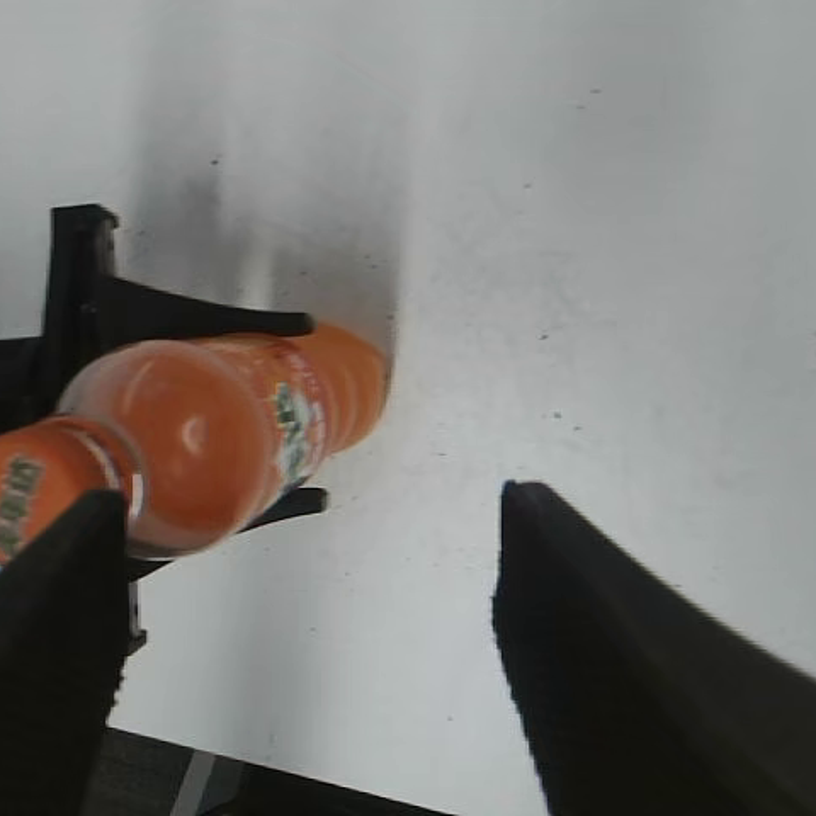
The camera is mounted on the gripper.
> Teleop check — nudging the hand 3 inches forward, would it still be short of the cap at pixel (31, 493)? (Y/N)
N
